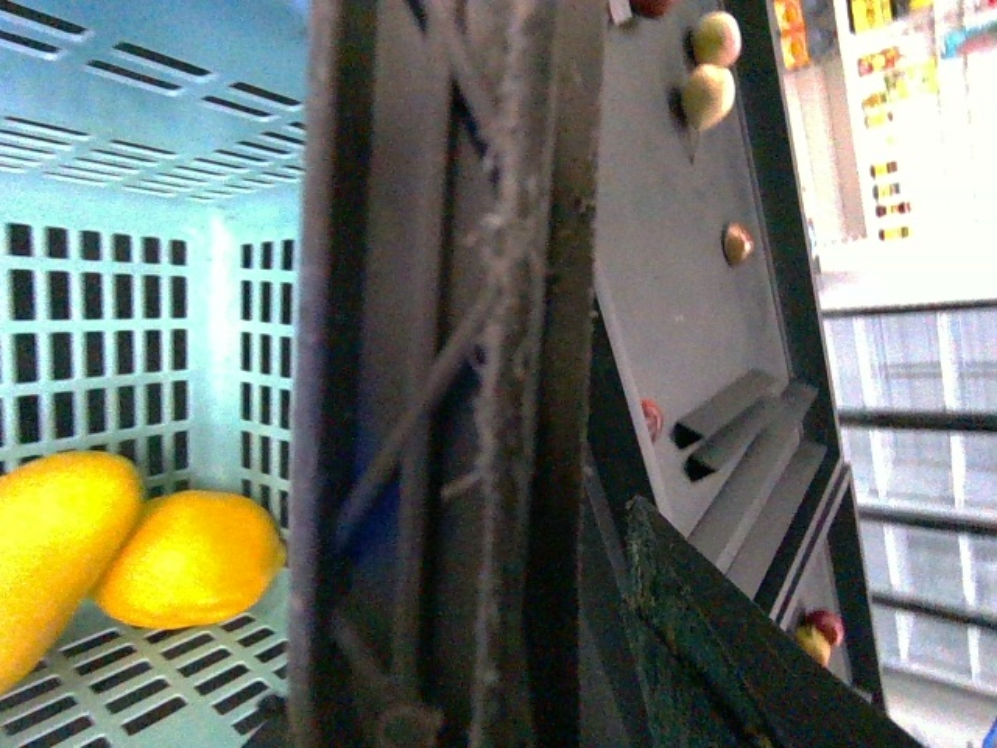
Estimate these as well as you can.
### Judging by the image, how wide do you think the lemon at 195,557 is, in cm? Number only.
6.7

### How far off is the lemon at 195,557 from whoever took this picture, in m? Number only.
0.291

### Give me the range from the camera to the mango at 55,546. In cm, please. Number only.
25.0

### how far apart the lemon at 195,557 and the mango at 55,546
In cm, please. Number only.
5.7

